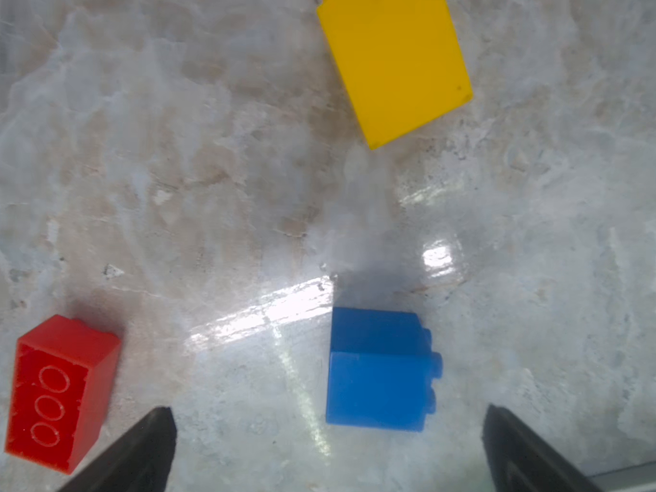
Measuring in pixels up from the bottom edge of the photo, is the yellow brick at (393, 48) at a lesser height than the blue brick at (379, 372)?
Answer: no
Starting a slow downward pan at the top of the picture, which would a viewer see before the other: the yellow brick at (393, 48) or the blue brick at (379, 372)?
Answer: the yellow brick
